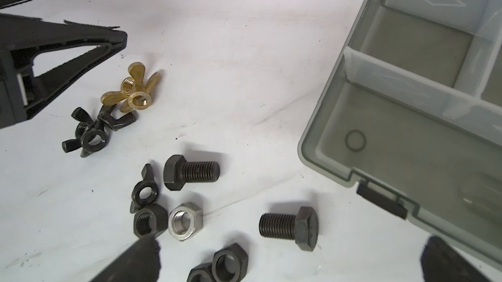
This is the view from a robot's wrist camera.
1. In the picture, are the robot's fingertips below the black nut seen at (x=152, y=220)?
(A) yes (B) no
(A) yes
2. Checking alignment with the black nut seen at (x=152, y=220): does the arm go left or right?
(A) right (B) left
(B) left
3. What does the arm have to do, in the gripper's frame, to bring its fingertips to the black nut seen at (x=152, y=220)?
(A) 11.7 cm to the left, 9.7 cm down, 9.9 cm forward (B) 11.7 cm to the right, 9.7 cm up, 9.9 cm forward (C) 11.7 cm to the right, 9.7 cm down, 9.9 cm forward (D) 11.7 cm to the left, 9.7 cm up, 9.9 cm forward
(A) 11.7 cm to the left, 9.7 cm down, 9.9 cm forward
